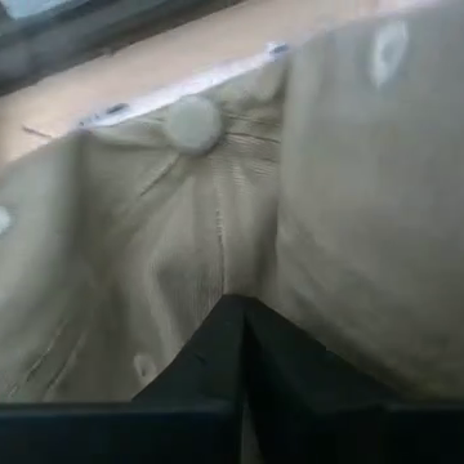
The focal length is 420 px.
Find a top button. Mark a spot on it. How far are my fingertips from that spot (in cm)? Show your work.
Where the fingertips would meet: at (234, 309), depth ≈ 11.0 cm
Top button: at (195, 123), depth ≈ 12.5 cm
Ahead = object depth − fingertip depth = 12.5 − 11.0 = 1.5 cm
Right of the fingertips ≈ -1.0 cm
Down from the fingertips ≈ -5.3 cm
Distance = √(ahead² + right² + down²) = √(1.5² + (-1.0)² + (-5.3)²) = 5.6 cm
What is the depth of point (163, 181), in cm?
13.0
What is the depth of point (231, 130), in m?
0.13
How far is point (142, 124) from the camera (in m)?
0.13
